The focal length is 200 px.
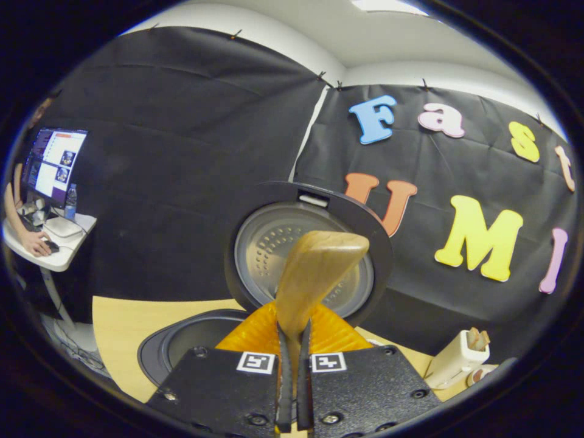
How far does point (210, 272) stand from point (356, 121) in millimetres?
1238

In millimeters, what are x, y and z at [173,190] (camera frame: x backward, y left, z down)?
(-890, 630, -175)

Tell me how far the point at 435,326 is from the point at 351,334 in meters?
0.706

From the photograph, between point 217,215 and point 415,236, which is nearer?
point 415,236

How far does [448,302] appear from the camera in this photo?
0.457 metres

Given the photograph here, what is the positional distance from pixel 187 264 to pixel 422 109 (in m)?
1.586

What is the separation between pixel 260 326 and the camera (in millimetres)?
100

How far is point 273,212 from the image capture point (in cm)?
21.8

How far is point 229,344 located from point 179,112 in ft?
3.839

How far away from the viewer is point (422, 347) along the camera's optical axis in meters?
0.446

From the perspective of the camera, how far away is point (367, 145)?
2.665ft

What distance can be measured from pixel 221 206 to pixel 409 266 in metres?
0.875

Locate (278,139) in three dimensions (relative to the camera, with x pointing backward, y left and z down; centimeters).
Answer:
(-94.9, 6.9, -47.7)

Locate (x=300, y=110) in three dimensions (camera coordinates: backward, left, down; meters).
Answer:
(-0.976, -0.048, -0.723)

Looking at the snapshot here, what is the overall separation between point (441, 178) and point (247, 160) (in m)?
0.870

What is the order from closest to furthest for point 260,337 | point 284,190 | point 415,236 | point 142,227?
point 260,337 < point 284,190 < point 415,236 < point 142,227

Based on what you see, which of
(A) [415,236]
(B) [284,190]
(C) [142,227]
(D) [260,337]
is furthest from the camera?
(C) [142,227]

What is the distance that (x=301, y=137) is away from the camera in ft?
3.401

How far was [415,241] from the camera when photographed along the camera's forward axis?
608 millimetres

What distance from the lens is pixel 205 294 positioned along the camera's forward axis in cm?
100.4

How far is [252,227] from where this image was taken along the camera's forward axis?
0.237 meters

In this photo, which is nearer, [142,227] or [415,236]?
[415,236]

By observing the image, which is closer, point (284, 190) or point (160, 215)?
point (284, 190)
